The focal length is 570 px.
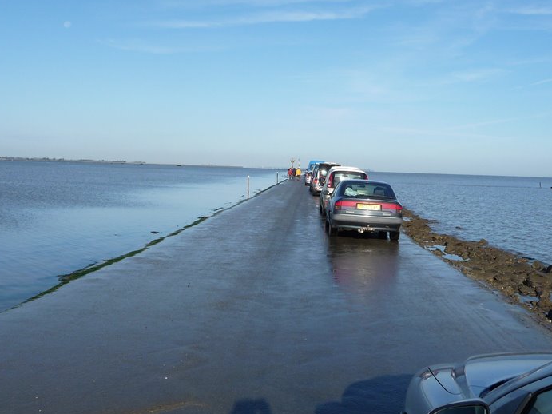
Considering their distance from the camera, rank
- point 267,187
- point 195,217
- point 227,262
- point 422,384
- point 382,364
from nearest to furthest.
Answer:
point 422,384 → point 382,364 → point 227,262 → point 195,217 → point 267,187

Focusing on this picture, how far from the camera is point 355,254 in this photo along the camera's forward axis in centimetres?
1381

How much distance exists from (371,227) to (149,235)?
26.7 ft

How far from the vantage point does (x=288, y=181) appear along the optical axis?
237ft

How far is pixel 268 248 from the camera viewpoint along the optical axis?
14.2 meters

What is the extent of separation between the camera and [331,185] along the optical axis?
76.1ft

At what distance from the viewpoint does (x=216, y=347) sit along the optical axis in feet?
20.9

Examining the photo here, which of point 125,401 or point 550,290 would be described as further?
point 550,290

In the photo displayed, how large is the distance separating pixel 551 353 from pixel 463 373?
2.04 ft

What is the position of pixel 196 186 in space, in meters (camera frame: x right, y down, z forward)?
(-9.70, -2.47, 70.95)

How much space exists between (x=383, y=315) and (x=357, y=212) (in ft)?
26.5

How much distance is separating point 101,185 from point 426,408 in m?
68.1

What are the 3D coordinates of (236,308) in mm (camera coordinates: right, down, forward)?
(-544, 1425, 8149)

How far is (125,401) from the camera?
491 centimetres

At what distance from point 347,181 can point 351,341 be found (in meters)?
10.5

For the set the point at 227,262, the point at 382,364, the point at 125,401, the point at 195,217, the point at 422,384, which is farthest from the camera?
the point at 195,217

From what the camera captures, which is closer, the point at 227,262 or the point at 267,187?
the point at 227,262

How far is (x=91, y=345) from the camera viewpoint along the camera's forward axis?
6.40m

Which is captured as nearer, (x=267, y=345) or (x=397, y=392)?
(x=397, y=392)

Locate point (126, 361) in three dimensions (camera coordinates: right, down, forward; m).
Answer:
(-1.49, 1.55, 5.89)

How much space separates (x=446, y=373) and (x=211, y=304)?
218 inches

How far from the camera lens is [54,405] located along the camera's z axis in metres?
4.83

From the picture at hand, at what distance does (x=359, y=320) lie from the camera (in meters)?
7.67
